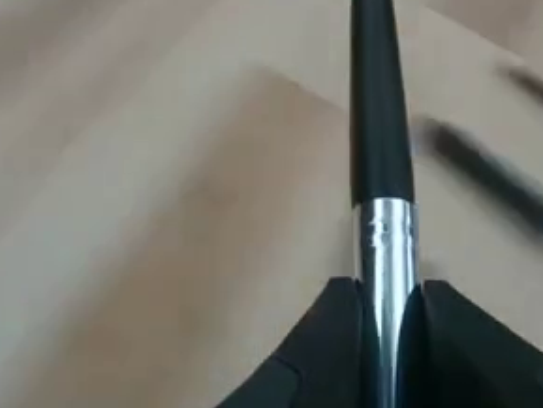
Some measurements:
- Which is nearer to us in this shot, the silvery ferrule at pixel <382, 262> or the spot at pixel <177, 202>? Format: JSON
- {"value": "silvery ferrule at pixel <382, 262>"}
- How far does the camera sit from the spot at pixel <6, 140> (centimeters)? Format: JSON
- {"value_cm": 19.6}
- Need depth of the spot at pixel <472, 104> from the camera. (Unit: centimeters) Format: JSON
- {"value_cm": 23.7}
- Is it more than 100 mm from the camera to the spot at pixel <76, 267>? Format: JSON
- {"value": true}
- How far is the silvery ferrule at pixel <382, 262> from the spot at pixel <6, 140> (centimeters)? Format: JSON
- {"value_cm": 14.3}
